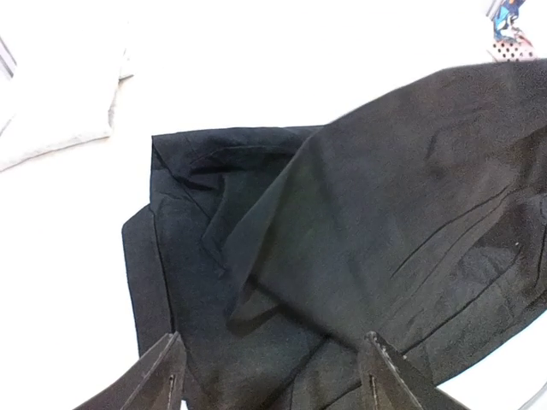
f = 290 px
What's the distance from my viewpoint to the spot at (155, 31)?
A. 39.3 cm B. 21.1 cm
A
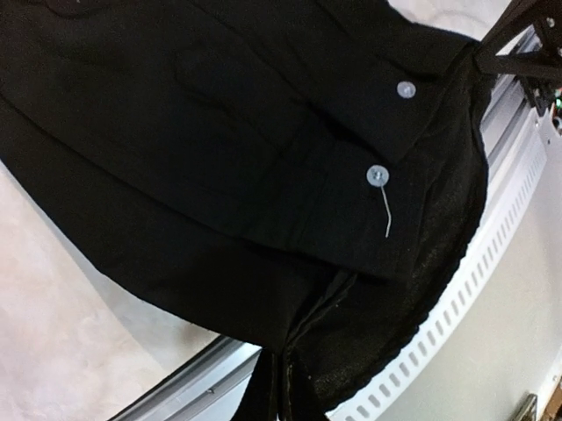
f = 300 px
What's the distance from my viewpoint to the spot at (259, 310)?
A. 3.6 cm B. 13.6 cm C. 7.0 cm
B
